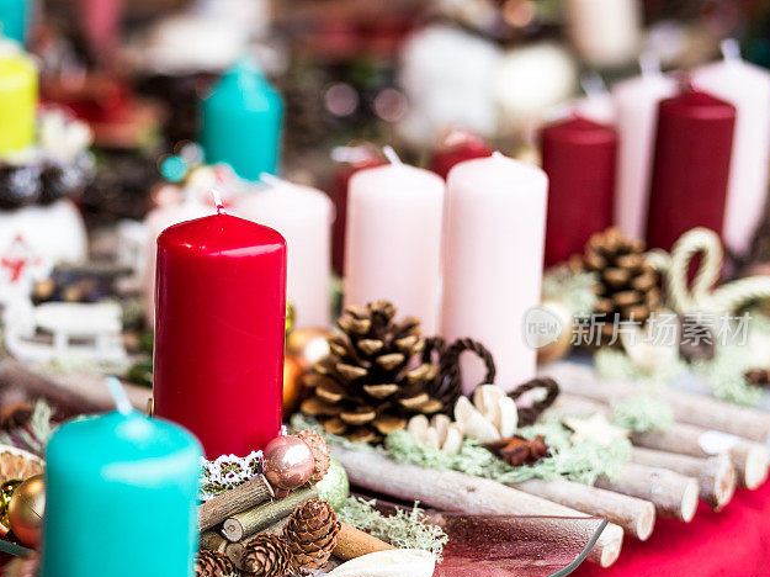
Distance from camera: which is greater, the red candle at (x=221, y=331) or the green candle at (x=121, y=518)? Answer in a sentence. Of the red candle at (x=221, y=331) and the green candle at (x=121, y=518), the one sitting further away is the red candle.
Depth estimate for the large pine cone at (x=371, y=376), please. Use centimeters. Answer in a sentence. The large pine cone at (x=371, y=376) has a depth from the camera of 85.6 centimeters.
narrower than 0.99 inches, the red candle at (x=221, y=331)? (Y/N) N.
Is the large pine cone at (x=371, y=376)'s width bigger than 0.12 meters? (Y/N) N.
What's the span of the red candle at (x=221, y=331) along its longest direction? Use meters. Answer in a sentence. The actual length of the red candle at (x=221, y=331) is close to 0.100 meters.
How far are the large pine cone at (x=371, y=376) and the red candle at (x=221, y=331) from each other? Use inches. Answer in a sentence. Between the large pine cone at (x=371, y=376) and the red candle at (x=221, y=331), the distance is 4.6 inches.
